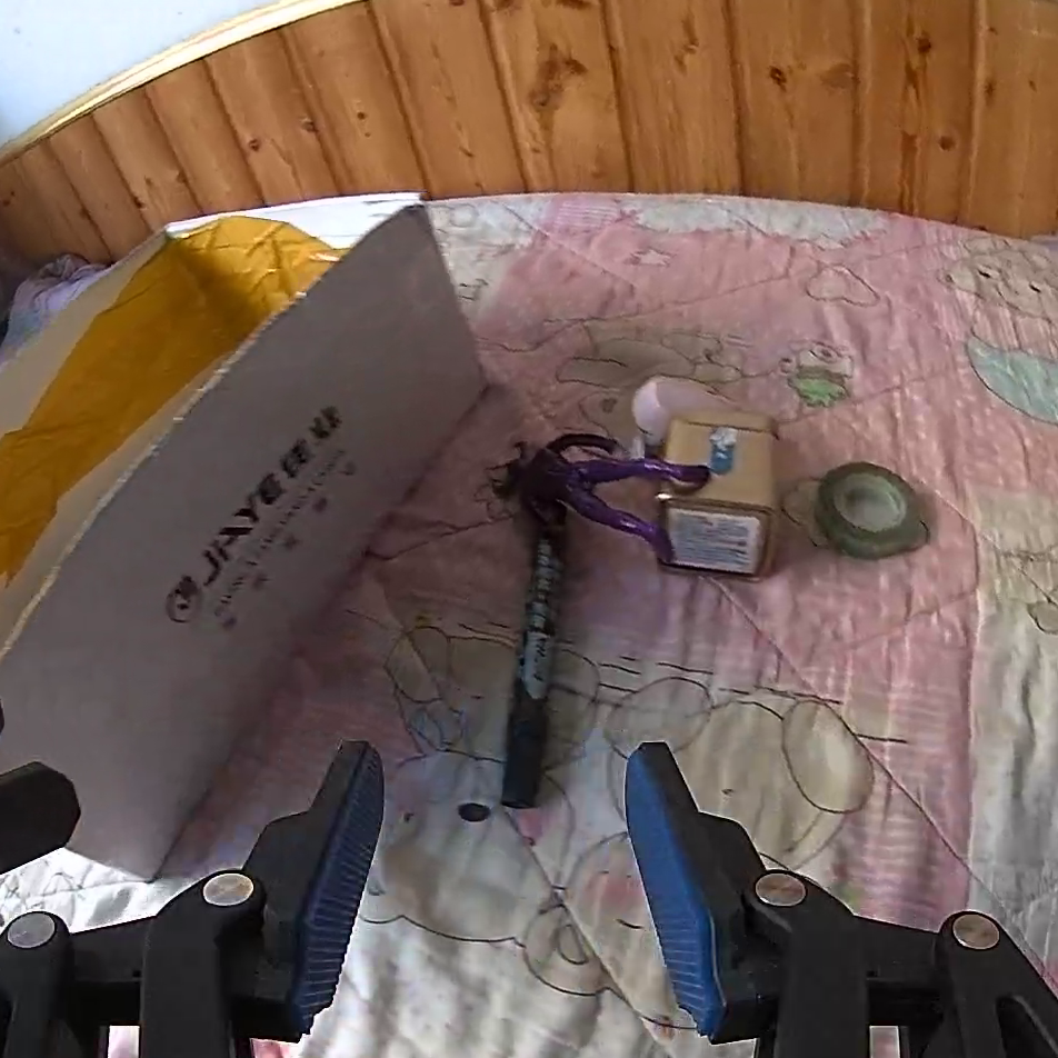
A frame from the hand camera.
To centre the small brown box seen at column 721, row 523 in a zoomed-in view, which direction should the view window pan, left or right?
right
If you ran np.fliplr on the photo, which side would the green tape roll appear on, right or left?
left
